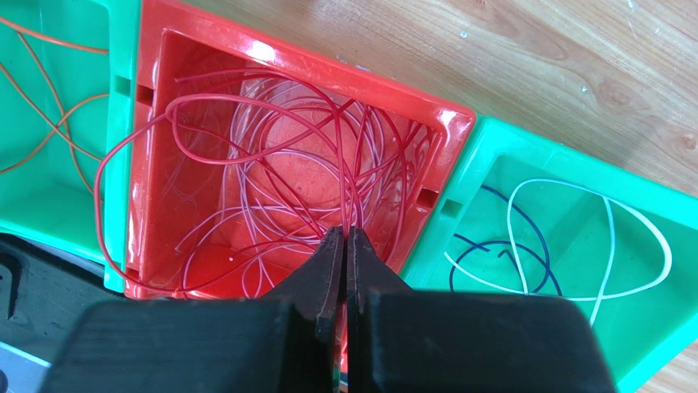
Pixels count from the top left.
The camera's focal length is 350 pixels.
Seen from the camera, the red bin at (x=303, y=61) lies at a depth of 0.12 metres.
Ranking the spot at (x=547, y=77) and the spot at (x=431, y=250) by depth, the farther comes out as the spot at (x=547, y=77).
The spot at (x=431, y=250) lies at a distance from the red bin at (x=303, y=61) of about 0.09 metres.
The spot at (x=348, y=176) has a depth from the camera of 0.21 metres.
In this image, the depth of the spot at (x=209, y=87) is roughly 0.16 metres.
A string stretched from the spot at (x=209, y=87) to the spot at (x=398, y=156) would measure 0.11 metres.
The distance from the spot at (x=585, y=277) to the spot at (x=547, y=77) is 0.11 metres.
